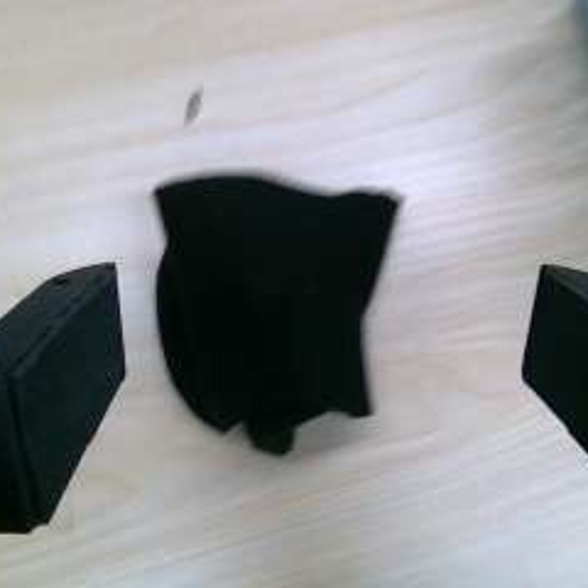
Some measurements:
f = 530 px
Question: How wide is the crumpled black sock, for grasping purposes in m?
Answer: 0.079

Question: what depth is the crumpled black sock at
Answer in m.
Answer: 0.204

